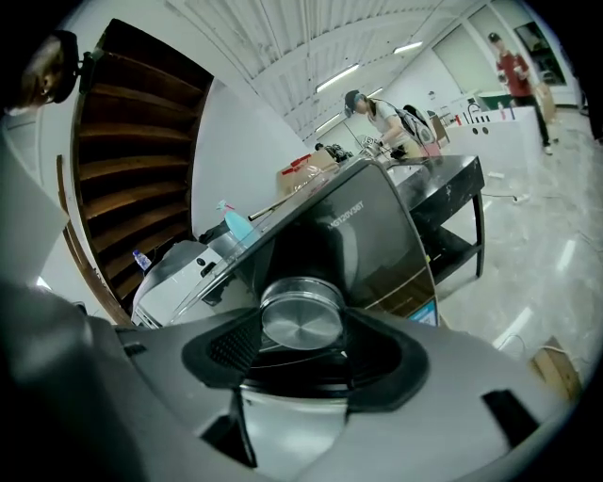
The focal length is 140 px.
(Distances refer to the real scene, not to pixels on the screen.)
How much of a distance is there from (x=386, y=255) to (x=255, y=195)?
162.9 cm

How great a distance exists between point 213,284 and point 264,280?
0.166 feet

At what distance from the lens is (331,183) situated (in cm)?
8.0

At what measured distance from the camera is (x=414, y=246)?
0.281 feet

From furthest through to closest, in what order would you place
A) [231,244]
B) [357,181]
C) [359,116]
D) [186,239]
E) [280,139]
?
1. [359,116]
2. [186,239]
3. [280,139]
4. [231,244]
5. [357,181]

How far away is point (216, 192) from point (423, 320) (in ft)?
6.196

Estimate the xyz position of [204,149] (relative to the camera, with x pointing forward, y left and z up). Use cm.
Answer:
(127.4, 107.7, 100.6)

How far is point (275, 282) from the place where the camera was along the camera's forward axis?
0.098m

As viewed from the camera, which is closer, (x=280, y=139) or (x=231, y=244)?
(x=231, y=244)

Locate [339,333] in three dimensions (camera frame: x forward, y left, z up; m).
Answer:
(0.105, -0.033, -0.081)

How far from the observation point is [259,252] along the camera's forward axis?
0.096 meters

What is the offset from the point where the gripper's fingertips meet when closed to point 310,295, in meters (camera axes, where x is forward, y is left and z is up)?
(-0.021, -0.013, 0.018)

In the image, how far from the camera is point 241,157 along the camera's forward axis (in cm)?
136.3

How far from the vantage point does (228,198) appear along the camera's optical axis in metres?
1.529

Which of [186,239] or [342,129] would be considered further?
[342,129]

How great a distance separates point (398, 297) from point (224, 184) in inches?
70.44

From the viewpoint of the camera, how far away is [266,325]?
0.101 metres

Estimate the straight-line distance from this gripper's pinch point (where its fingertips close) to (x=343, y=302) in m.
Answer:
0.040

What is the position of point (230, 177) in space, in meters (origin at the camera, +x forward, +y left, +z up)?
(1.436, 0.787, 0.684)

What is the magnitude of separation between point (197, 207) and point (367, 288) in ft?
6.689

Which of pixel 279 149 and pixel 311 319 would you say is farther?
pixel 279 149

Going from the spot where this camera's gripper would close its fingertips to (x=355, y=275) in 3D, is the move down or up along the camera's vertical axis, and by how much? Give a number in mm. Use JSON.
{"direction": "up", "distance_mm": 27}

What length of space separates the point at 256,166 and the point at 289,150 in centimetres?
39.5

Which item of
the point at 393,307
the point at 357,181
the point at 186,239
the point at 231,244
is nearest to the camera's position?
the point at 357,181

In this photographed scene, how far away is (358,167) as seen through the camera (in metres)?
0.075

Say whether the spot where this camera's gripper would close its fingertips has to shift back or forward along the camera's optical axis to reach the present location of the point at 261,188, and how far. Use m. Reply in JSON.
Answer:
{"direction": "forward", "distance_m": 1.404}

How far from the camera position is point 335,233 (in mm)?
87
